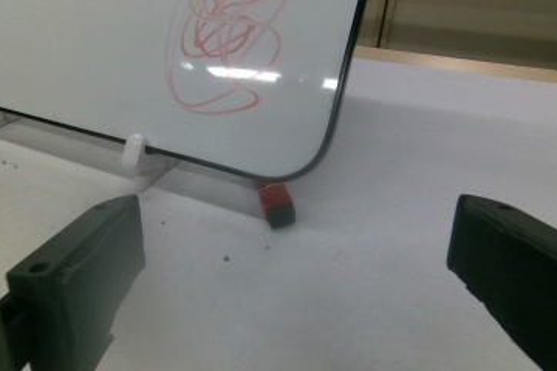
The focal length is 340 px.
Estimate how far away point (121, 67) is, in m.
0.210
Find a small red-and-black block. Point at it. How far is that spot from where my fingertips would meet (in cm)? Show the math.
Where the fingertips would meet: at (290, 211), depth: about 11.2 cm
Small red-and-black block: at (274, 203), depth: about 18.1 cm
Ahead = object depth - fingertip depth = 18.1 - 11.2 = 6.9 cm
Right of the fingertips: about -0.3 cm
Down from the fingertips: about 0.1 cm
Total distance = sqrt(ahead^2 + right^2 + down^2) = sqrt(6.9^2 + (-0.3)^2 + 0.1^2) = 6.9 cm
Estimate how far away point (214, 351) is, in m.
0.135
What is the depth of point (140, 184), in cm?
21.1
